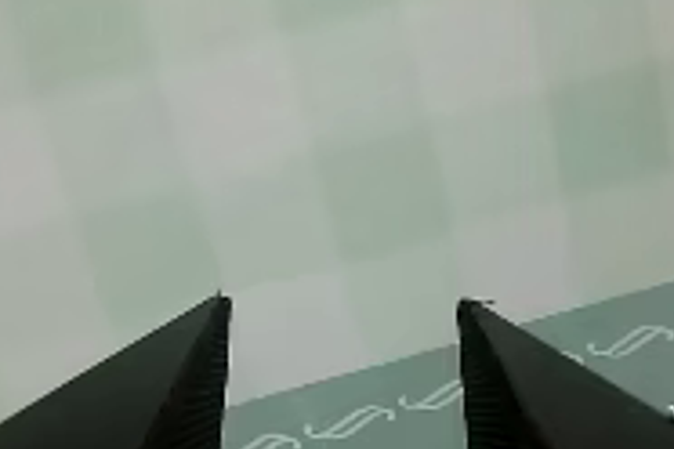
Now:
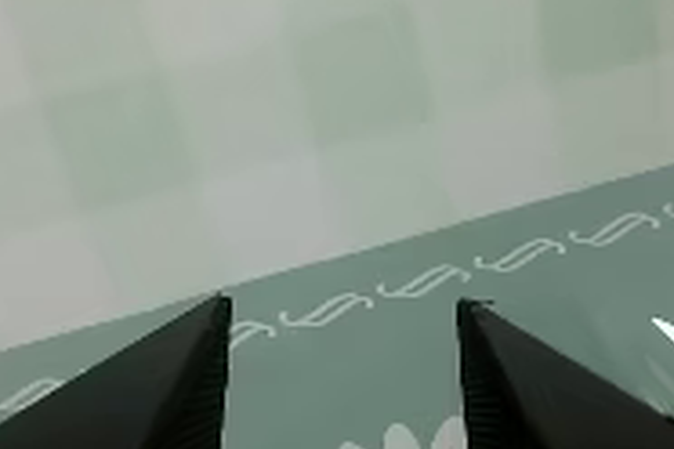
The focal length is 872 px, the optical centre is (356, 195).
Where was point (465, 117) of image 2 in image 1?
[483, 235]
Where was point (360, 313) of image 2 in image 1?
[382, 425]
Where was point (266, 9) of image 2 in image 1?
[292, 135]
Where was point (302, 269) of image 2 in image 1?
[326, 382]
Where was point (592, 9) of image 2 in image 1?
[603, 131]
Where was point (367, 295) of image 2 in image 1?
[389, 407]
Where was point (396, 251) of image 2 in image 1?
[418, 364]
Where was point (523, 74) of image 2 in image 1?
[538, 193]
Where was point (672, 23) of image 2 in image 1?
out of view
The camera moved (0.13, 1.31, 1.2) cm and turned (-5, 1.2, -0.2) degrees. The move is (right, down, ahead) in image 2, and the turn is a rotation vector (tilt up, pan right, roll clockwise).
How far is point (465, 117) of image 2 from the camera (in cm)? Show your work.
Match in image 1: (483, 235)
Lens distortion: small
Without the rotation = (483, 235) rotated by (5, -1.2, 0.2) degrees = (464, 159)
Disparity in y = 159 - 117 = 42 px
Pixels from centre = 159 - 195 = -36 px
Depth = (focal length * move down - pixels from centre * move ahead) / disparity = (872 * 1.31 - (-36) * 1.2) / 42 = (1142.32 - (-43.2)) / 42 = 1185.52 / 42 = 28.2 cm
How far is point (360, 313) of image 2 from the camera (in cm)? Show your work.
Match in image 1: (382, 425)
Lens distortion: small
Without the rotation = (382, 425) rotated by (5, -1.2, 0.2) degrees = (363, 345)
Disparity in y = 345 - 313 = 32 px
Pixels from centre = 345 - 195 = 150 px
Depth = (focal length * move down - pixels from centre * move ahead) / disparity = (872 * 1.31 - 150 * 1.2) / 32 = (1142.32 - 180) / 32 = 962.32 / 32 = 30.1 cm
